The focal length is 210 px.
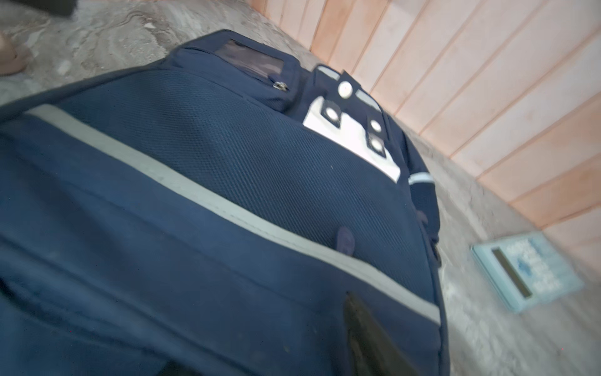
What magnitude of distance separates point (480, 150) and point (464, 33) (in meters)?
0.208

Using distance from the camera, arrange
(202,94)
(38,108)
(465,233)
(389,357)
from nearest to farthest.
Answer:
(389,357) < (38,108) < (202,94) < (465,233)

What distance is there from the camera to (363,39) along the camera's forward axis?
0.479m

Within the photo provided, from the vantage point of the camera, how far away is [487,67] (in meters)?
0.372

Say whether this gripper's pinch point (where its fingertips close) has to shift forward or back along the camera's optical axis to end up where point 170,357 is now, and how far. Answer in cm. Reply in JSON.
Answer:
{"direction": "back", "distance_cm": 3.0}

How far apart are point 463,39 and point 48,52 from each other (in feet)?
2.188

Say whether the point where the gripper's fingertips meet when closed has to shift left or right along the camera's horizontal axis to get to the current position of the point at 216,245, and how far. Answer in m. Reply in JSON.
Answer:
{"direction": "left", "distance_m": 0.029}

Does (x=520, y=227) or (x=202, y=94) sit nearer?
(x=202, y=94)

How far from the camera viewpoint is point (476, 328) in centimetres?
24.3

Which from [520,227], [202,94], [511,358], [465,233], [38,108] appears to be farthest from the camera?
[520,227]

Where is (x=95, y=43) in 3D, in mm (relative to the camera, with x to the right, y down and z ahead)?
(-307, -212, 339)

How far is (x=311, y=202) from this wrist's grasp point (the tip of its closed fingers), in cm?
5.9

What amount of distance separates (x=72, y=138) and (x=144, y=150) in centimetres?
2.7

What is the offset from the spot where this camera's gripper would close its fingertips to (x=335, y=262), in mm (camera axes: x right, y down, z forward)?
(26, -13, 13)

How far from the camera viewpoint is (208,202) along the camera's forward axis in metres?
0.101

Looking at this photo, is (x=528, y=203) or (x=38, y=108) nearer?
(x=38, y=108)

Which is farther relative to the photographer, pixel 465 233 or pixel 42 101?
pixel 465 233

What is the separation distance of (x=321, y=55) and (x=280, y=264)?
593 millimetres

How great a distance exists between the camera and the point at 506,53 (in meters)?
0.352

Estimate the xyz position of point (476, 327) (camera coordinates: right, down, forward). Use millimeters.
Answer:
(222, 157, 244)

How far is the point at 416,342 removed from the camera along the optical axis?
10.7cm

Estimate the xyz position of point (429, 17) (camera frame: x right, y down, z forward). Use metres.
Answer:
(0.270, -0.292, 0.394)

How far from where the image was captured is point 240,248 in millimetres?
94

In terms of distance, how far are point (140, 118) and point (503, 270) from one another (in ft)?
1.420

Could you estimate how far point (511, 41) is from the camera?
344 mm

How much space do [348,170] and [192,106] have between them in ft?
0.409

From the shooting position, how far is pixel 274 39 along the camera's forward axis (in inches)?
20.38
